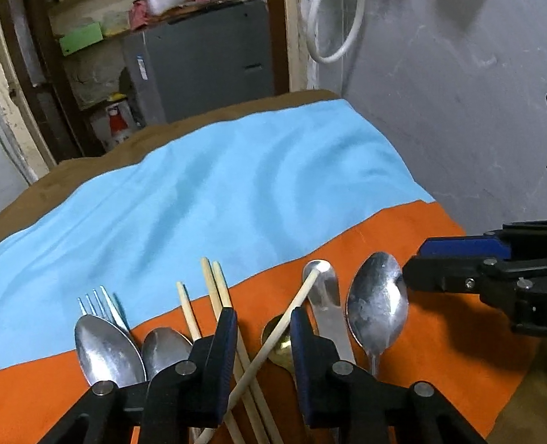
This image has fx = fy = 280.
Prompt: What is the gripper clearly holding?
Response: Nothing clearly held; jaws open

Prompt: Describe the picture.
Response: A black gripper is near metal spoons, a fork and thin pale sticks lying on blue and orange cloth, with a dark grey box in the background.

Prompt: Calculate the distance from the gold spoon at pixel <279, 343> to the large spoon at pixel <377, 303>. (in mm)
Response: 54

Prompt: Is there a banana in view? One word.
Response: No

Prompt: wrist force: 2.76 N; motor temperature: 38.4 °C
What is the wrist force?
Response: The wrist force is 2.76 N.

